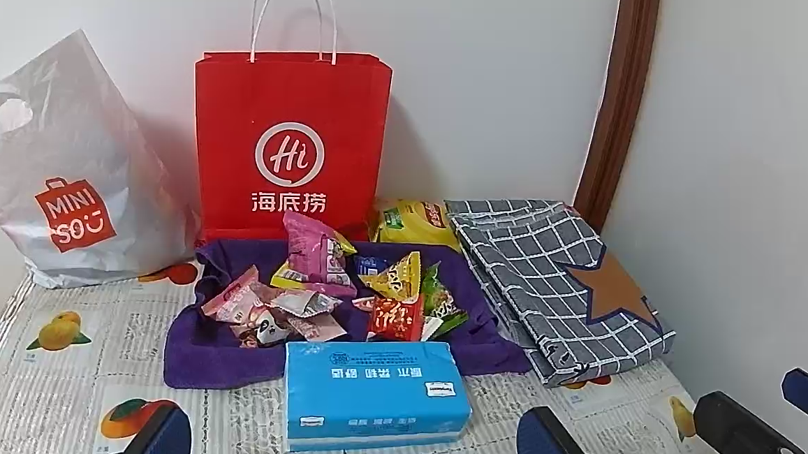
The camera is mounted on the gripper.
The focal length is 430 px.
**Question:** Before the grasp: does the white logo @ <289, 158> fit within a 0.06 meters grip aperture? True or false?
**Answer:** False

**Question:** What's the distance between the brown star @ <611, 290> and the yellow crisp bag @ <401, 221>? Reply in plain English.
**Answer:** 0.337 meters

